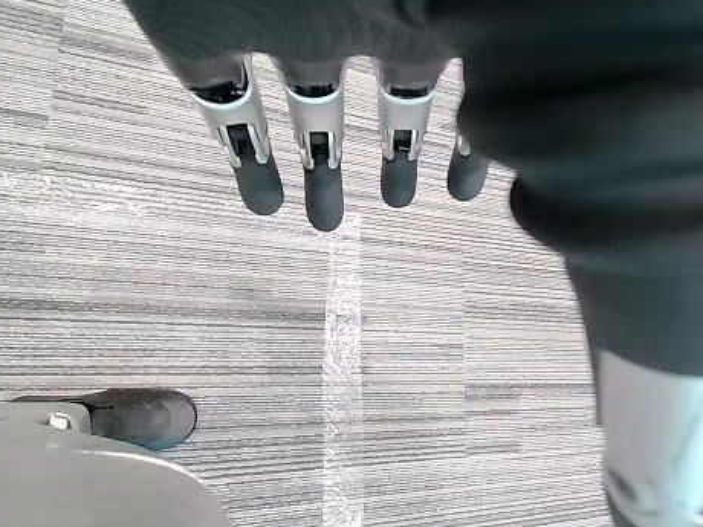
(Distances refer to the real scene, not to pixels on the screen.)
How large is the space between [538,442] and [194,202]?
579 millimetres

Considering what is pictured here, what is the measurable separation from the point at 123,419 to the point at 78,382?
0.339 ft

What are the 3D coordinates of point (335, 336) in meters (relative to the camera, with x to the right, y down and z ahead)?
(-0.020, 0.092, 0.578)

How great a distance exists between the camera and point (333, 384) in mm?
568

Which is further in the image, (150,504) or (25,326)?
(25,326)

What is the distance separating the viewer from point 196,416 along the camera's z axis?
1.649ft

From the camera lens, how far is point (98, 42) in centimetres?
53.6

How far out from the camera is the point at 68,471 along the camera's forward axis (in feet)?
0.610

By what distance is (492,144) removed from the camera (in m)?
0.059

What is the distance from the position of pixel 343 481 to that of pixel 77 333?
34.5 centimetres

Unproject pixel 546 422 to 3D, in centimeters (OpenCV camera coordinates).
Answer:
(29.2, 23.7, 66.9)

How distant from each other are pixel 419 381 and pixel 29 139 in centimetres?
53.1

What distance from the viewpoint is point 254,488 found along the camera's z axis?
1.705 ft

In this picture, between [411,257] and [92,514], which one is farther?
[411,257]

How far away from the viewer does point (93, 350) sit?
1.599 ft

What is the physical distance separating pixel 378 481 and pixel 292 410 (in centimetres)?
14.6

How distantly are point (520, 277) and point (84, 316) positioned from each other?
22.71 inches

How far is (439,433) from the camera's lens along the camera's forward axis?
1.992 ft

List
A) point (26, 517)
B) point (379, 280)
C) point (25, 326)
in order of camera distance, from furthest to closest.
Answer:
point (379, 280)
point (25, 326)
point (26, 517)

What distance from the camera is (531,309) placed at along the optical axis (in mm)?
690

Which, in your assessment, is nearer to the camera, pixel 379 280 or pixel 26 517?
pixel 26 517

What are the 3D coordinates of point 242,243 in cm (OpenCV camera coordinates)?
(-13.0, -2.4, 55.5)

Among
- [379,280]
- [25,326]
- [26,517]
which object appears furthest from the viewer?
[379,280]
